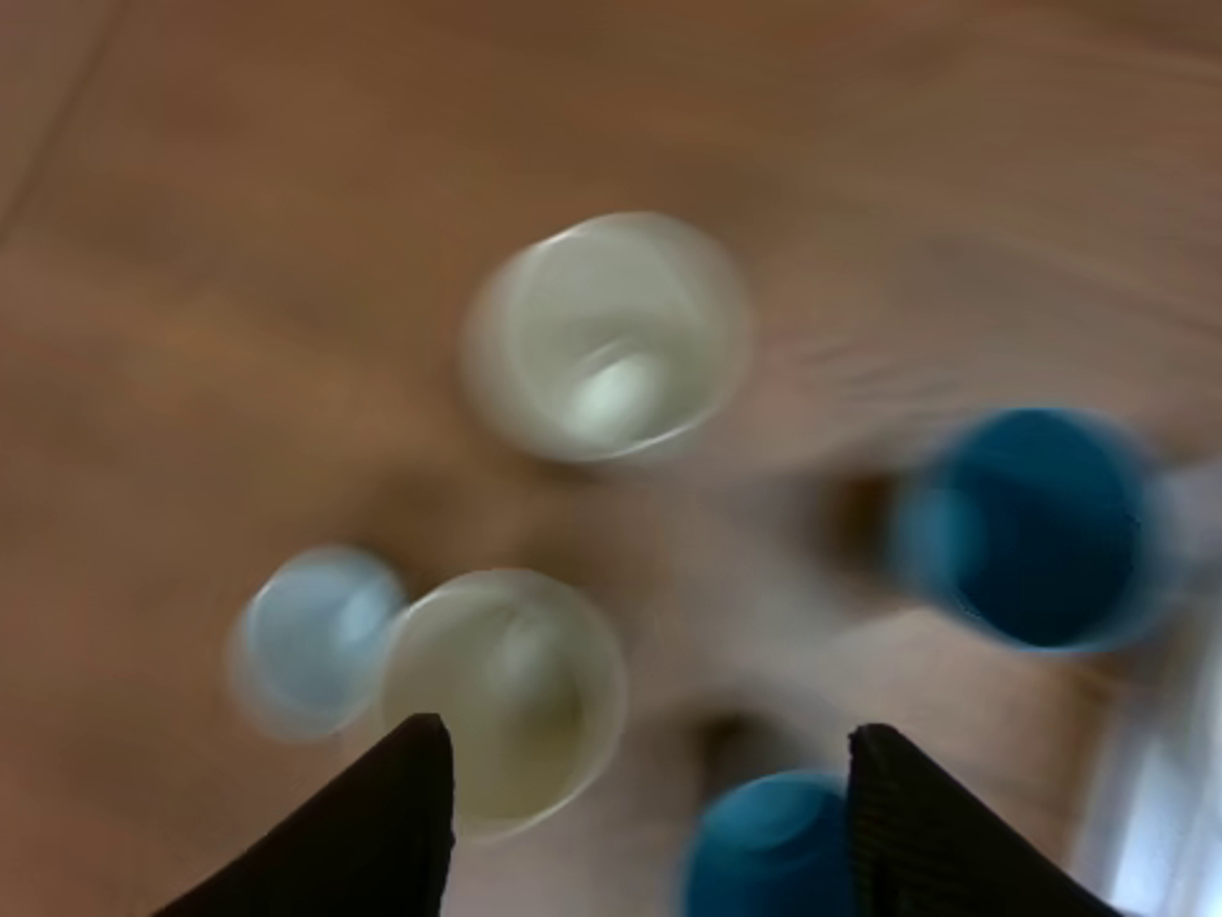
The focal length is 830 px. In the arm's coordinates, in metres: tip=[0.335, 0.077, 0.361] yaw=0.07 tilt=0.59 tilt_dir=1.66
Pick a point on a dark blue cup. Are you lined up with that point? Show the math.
Dark blue cup: at (1024, 538)
Where the gripper would land: (665, 612)
Offset right in the image ≈ 0.144 m
Offset up in the image ≈ 0.036 m
Image right, in the arm's axes = (cos(yaw), sin(yaw)) = (cos(0.07), sin(0.07)) = (0.998, 0.070)
Image up, in the arm's axes = (-sin(yaw), cos(yaw)) = (-0.070, 0.998)
Move = offset right × image right + offset up × image up = 0.144 × (0.998, 0.070) + 0.036 × (-0.070, 0.998) = (0.141, 0.046) m
Goal = tip + move = (0.335, 0.077) + (0.141, 0.046) = (0.476, 0.123) m
Length of the move = √(0.141² + 0.046²) = 0.148 m
Lined up (within 0.02 m)? 0.148 ≥ 0.02, so no
